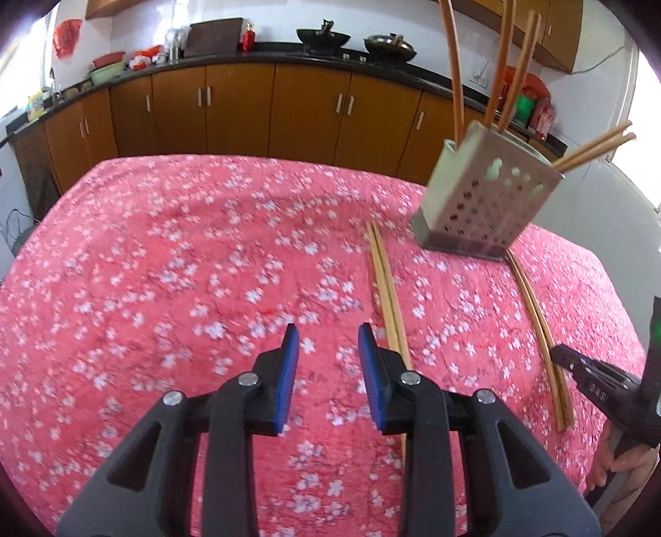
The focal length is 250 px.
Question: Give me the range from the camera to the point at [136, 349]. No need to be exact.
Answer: 13 centimetres.

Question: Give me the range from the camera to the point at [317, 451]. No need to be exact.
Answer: 12 centimetres.

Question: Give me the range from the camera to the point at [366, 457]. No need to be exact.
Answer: 12 centimetres.

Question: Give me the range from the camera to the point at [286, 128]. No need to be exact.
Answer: 122 centimetres.

